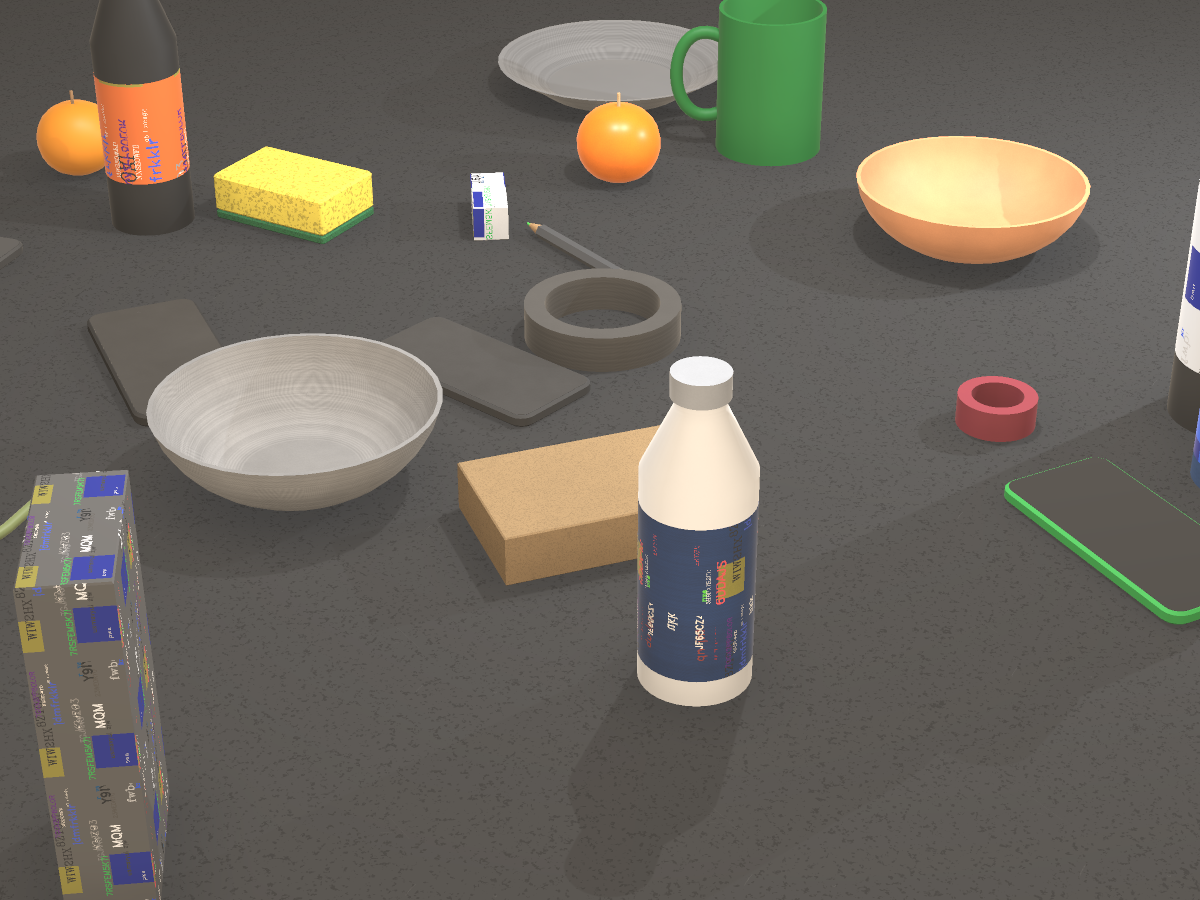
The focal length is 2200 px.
Pixel (x=767, y=700) lies at roughly 110 cm from the camera.
In this image, the depth of the box at (x=556, y=505) is roughly 121 cm.
Measured from the camera, the sponge at (x=294, y=194) sits behind the bowl at (x=295, y=418) by 23 cm.
Of pixel (x=741, y=491) and pixel (x=556, y=77), the one nearer the lens is pixel (x=741, y=491).
The camera is separated from pixel (x=232, y=97) by 182 cm.
